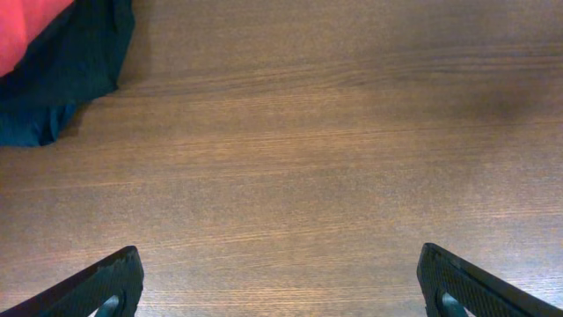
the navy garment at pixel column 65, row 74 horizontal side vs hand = left
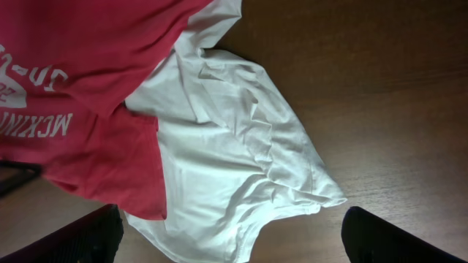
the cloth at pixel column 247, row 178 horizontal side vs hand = right
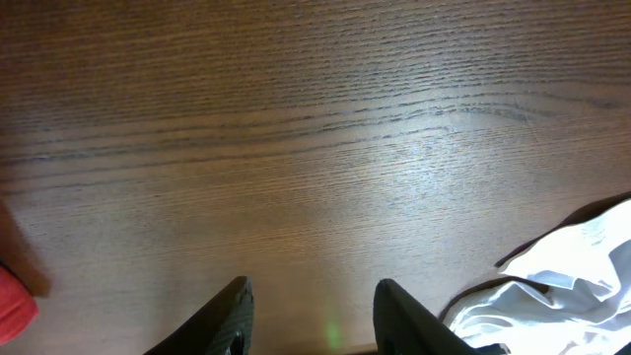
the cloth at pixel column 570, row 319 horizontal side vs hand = right
